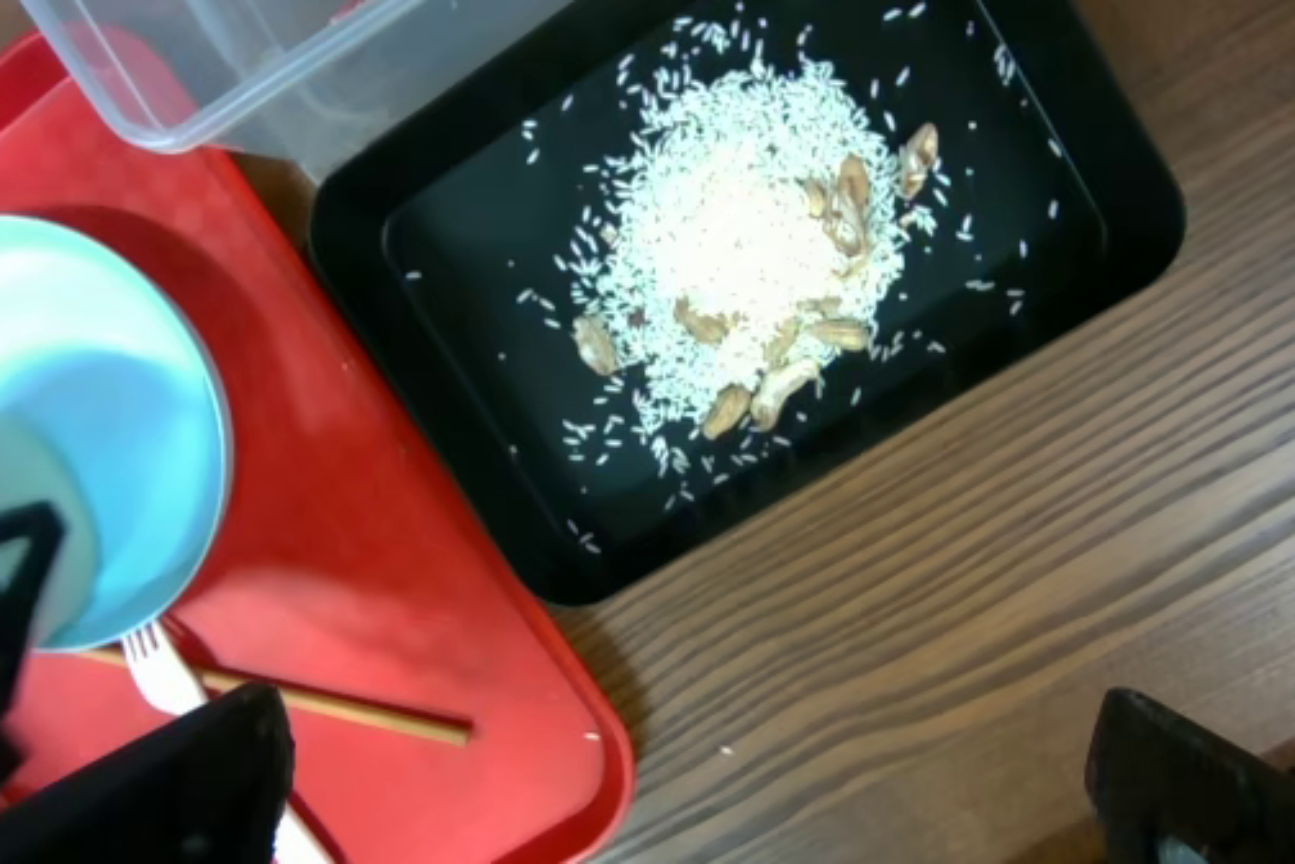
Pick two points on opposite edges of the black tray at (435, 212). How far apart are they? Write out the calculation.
True span: about 27.5 cm
Opposite edges: (407, 405), (1073, 15)
Span in pixels = sqrt((1073 - 407)^2 + (405 - 15)^2) = 772 px
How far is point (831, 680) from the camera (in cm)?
35.2
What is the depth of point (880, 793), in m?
0.356
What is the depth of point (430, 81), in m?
0.297
